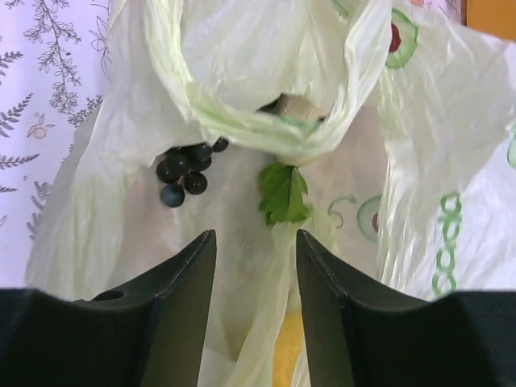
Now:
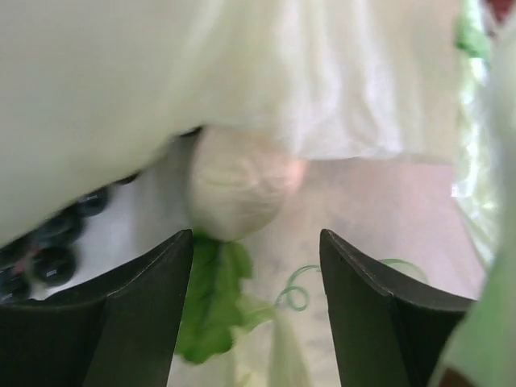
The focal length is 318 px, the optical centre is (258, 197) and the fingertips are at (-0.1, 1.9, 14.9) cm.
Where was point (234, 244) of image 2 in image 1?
[297, 171]
